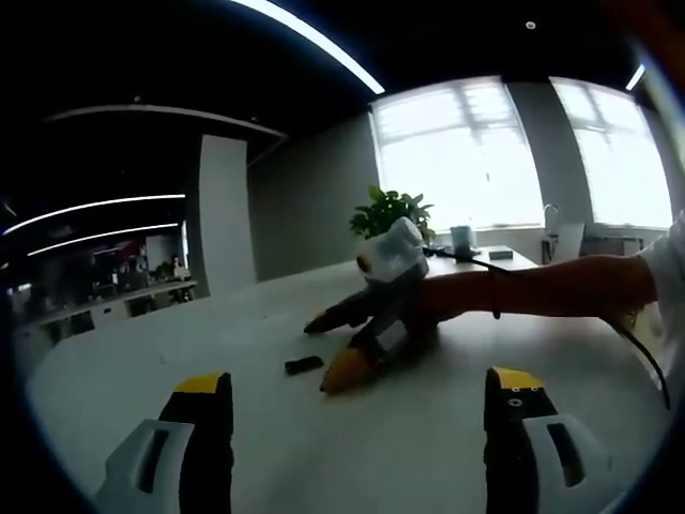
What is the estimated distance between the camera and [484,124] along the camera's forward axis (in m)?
1.706

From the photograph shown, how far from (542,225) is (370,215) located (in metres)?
1.839

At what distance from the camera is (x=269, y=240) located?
352.4cm

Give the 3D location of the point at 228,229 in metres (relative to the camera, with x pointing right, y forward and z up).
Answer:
(-1.558, 2.531, 0.496)

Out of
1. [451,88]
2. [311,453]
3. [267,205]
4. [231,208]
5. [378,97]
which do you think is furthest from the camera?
[267,205]

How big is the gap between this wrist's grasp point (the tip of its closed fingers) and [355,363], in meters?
0.077

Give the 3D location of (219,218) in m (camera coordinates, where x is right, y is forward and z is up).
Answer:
(-1.636, 2.420, 0.619)

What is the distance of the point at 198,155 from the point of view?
2.091 metres

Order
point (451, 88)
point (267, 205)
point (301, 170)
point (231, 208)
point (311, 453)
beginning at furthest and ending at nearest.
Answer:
point (267, 205) → point (301, 170) → point (231, 208) → point (451, 88) → point (311, 453)

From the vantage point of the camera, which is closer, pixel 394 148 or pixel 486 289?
pixel 486 289

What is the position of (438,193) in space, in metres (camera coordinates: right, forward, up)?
(0.897, 2.160, 0.790)

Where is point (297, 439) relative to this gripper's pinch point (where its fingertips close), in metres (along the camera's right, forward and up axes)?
(-0.039, 0.008, -0.078)

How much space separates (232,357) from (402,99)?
2.932 m

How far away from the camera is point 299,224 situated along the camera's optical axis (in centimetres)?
313.2

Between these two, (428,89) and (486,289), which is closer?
(486,289)

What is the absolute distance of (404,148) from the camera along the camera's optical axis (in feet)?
7.404

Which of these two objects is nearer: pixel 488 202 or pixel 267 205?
pixel 488 202

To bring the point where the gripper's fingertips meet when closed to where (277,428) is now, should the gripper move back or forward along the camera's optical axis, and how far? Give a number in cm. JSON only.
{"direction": "forward", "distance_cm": 2.0}

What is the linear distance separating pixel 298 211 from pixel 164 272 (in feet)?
11.362

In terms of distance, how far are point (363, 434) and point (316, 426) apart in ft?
0.127

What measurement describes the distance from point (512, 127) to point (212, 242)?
3.593 meters

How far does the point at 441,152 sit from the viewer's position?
6.700 feet

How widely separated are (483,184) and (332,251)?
1976 millimetres

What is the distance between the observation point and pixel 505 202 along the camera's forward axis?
178.1 cm

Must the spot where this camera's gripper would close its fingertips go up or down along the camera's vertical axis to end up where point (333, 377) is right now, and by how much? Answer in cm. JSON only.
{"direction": "down", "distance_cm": 4.5}

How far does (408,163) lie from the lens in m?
2.266

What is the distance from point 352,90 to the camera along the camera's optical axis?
2282 millimetres
